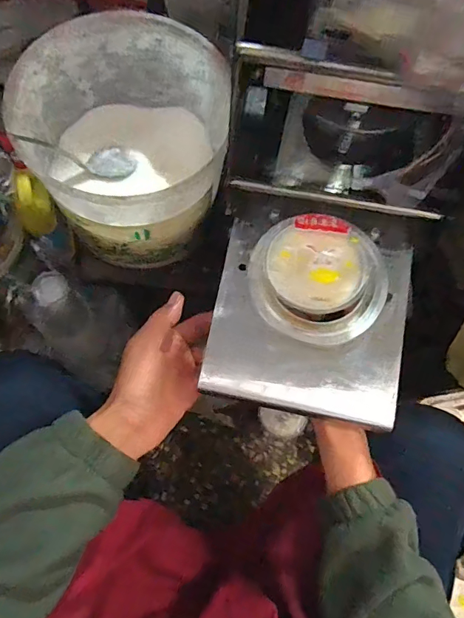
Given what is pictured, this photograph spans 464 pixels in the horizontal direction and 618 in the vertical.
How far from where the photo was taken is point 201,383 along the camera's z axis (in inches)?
15.32

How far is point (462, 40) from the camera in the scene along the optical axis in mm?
189

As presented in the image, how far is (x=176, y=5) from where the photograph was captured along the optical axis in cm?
58.2

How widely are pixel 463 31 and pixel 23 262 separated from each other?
806mm

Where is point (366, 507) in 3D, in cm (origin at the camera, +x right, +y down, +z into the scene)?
(11.8, 17.7, 37.7)

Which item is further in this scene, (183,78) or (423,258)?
(423,258)

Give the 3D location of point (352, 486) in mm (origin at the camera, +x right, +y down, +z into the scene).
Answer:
(109, 163, 389)

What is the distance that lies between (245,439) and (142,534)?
48.1cm

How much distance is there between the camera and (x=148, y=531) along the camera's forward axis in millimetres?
436

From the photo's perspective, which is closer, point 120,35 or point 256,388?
point 256,388

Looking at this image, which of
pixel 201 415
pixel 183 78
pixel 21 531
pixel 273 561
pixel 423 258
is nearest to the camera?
pixel 21 531

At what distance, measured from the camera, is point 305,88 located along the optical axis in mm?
372

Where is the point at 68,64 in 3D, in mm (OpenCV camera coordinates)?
(-171, -252, 466)

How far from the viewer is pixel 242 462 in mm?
874

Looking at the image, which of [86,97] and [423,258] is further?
[423,258]

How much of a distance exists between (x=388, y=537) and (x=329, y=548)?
5.9 cm

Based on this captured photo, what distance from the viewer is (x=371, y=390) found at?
395 millimetres

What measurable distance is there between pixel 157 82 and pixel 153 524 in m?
0.490

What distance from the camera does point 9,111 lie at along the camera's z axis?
40.9 cm

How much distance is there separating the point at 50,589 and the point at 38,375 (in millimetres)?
192

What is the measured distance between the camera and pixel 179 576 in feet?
1.560

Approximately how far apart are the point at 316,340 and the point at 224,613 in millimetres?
285

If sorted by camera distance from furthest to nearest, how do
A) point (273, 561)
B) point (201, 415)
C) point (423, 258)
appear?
point (201, 415), point (423, 258), point (273, 561)
